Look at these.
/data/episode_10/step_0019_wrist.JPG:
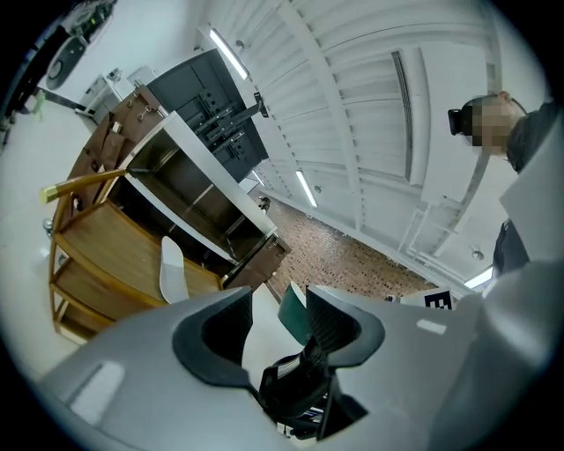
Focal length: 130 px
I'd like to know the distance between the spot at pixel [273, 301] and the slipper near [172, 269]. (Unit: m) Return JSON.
{"result_m": 3.21}
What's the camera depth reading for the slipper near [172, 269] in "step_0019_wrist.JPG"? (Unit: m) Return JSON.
{"result_m": 0.37}
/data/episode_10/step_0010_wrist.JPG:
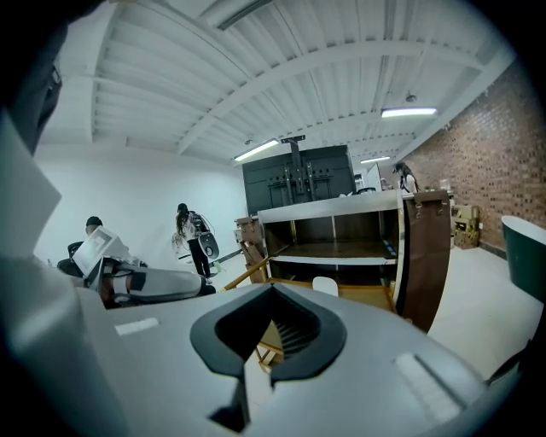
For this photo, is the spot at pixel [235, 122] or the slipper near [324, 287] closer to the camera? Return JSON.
{"result": "slipper near [324, 287]"}
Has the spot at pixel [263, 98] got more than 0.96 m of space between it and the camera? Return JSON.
{"result": true}
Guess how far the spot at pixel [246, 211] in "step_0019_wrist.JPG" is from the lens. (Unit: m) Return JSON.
{"result_m": 0.64}
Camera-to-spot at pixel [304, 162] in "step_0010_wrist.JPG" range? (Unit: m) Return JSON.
{"result_m": 1.24}
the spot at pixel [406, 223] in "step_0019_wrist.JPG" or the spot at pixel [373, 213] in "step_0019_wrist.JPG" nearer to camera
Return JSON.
{"result": "spot at pixel [406, 223] in \"step_0019_wrist.JPG\""}
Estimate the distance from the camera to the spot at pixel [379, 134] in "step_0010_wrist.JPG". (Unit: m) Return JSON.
{"result_m": 2.89}
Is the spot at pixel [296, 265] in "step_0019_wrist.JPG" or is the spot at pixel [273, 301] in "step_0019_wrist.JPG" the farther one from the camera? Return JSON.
{"result": "spot at pixel [296, 265] in \"step_0019_wrist.JPG\""}
